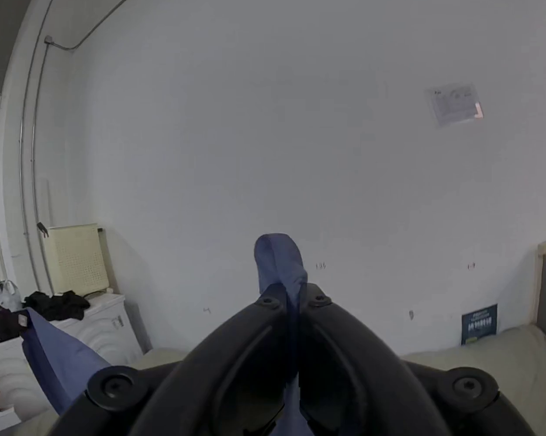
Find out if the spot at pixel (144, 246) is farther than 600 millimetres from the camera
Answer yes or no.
yes
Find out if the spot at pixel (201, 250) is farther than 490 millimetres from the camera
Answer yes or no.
yes
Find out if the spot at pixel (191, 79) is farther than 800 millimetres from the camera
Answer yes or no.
yes
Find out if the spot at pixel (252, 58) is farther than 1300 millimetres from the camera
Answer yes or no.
no
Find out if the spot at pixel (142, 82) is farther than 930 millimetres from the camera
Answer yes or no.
yes
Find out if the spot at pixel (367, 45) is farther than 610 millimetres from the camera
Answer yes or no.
yes
